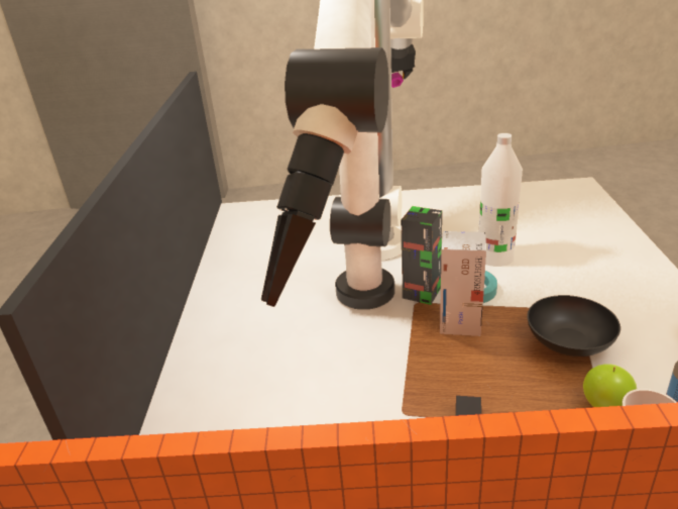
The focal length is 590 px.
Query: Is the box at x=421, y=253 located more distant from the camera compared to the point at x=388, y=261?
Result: No
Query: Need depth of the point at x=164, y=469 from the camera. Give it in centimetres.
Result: 40 centimetres
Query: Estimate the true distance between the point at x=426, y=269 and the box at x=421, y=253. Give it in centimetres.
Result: 4 centimetres
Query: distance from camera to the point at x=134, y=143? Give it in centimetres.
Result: 115 centimetres
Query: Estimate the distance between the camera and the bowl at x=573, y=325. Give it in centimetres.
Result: 120 centimetres
